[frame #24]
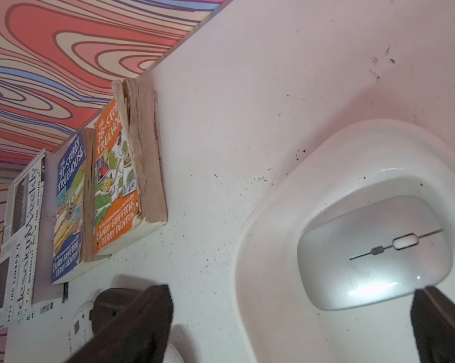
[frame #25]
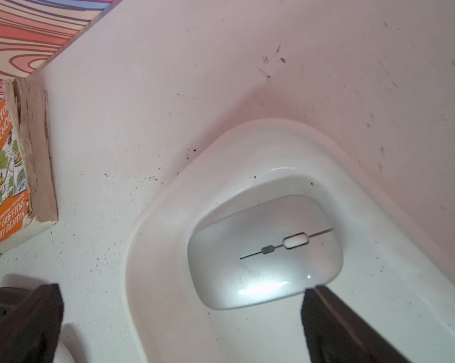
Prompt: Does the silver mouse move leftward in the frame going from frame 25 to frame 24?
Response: no

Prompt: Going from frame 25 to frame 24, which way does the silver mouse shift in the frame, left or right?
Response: right

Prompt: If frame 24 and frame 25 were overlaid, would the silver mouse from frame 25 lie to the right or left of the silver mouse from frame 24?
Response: left

